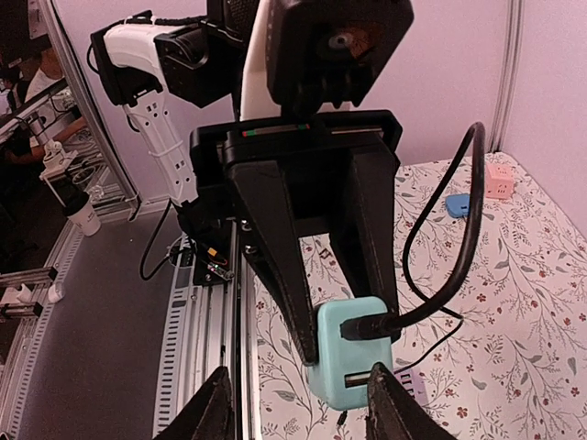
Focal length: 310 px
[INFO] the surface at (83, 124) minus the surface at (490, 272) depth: 7.1 inches
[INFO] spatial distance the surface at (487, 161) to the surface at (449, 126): 5.4 inches
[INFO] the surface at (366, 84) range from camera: 3.7 inches
